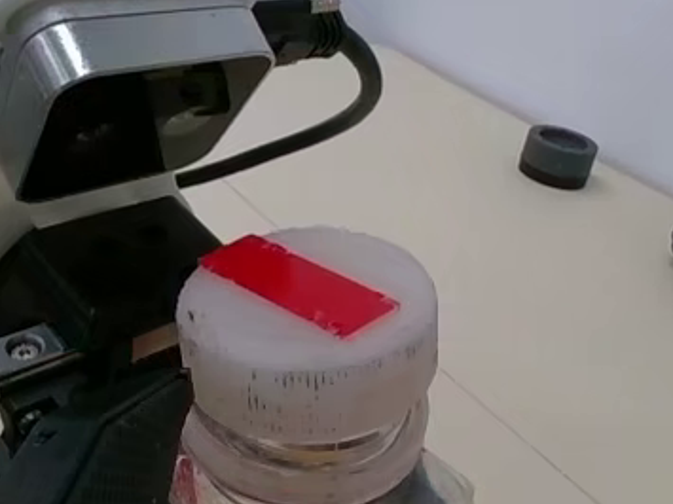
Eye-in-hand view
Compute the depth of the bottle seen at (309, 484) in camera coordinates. 115mm
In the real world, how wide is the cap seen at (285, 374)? 39mm
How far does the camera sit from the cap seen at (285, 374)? 103mm
